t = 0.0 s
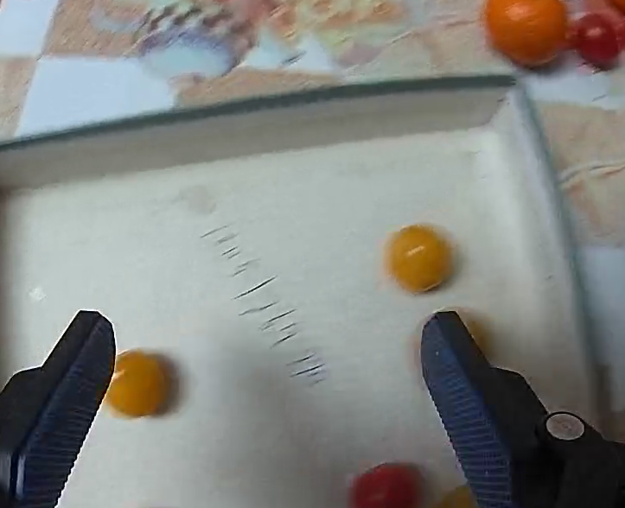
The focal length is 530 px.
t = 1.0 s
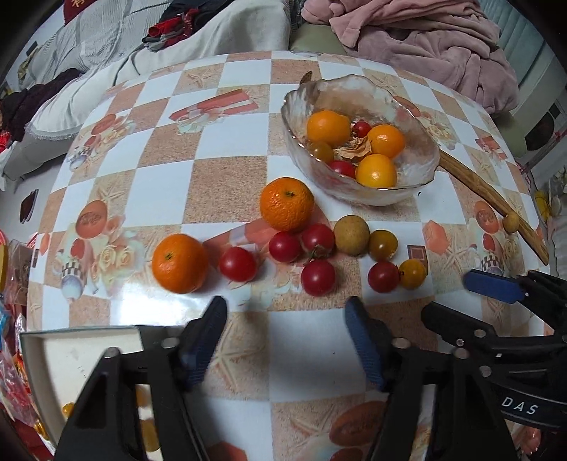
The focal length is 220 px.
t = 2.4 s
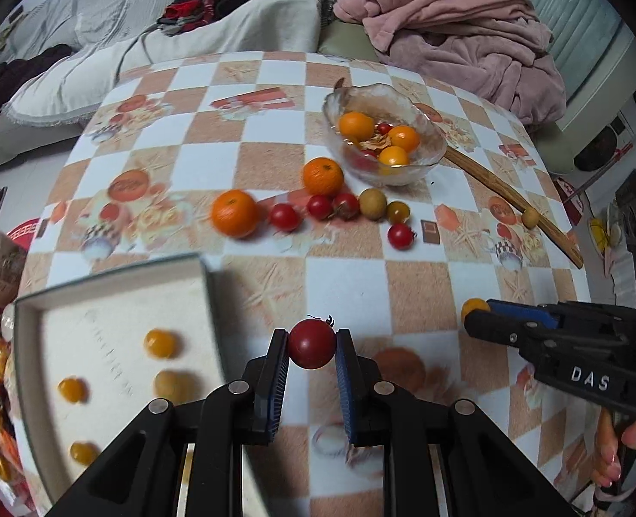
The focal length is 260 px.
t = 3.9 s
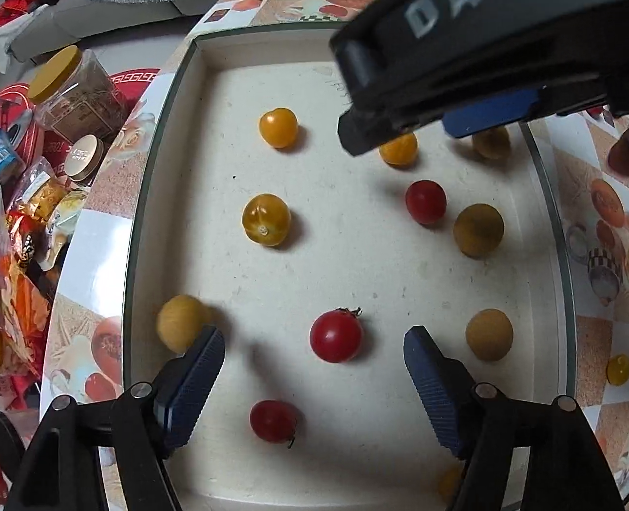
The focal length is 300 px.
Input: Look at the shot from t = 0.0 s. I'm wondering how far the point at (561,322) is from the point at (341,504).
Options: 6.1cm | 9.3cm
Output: 9.3cm
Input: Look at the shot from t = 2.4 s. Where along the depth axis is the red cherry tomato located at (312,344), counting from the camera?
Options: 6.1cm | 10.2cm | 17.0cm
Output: 10.2cm
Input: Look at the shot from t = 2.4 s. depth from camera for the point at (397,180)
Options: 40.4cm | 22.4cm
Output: 22.4cm
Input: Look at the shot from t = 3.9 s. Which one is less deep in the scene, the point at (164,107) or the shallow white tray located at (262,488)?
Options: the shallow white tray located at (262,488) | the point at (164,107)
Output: the shallow white tray located at (262,488)
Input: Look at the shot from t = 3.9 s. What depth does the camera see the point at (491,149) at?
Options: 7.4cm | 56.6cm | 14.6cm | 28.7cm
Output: 14.6cm
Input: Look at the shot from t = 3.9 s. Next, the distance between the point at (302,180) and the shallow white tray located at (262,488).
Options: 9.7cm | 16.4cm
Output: 16.4cm
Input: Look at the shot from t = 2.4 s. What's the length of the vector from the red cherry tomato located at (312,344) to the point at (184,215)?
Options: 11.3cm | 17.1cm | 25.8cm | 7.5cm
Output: 17.1cm
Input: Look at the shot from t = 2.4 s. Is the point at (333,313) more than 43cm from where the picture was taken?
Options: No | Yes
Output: No
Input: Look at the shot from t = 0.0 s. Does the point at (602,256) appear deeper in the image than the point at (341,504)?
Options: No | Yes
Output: Yes
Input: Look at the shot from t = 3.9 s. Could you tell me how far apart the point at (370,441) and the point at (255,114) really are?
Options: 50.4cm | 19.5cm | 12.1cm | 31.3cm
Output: 19.5cm
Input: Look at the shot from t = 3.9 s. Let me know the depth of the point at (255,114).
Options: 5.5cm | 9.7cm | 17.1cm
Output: 17.1cm
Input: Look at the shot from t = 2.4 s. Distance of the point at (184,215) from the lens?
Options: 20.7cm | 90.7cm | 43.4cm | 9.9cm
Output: 20.7cm
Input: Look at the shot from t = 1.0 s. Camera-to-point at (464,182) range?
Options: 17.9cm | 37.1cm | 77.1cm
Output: 17.9cm
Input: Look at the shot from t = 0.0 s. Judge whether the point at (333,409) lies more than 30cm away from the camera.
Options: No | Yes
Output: No
